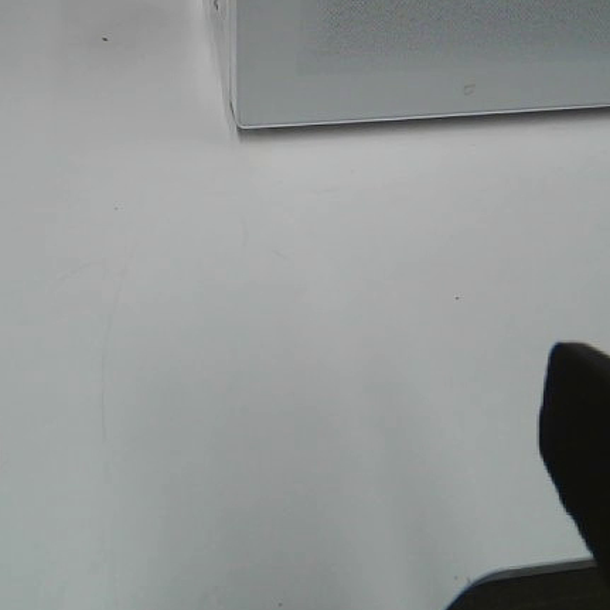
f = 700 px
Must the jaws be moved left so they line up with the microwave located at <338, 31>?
no
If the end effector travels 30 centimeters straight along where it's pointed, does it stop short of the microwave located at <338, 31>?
yes
